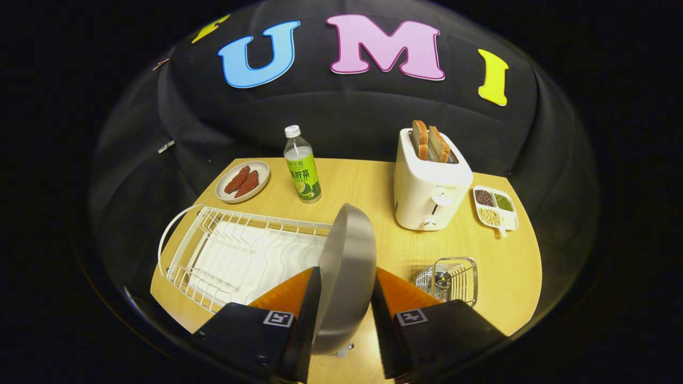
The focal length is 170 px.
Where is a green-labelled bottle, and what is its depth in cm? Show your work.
Location: (302, 165)
Endpoints: (288, 168), (314, 159)
Apparent span = √((314 - 288)² + (168 - 159)²) = 28 px
Physical span ≈ 5.7 cm
Distance from the camera = focal length · physical span / apparent span = 170 · 5.7 / 28 = 34.6 cm
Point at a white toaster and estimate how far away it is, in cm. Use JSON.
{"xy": [429, 184], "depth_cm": 24.5}
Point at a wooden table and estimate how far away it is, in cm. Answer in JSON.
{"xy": [373, 181], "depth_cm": 47.9}
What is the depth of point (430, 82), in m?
0.359
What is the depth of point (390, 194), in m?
0.435
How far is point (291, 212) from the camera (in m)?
0.408
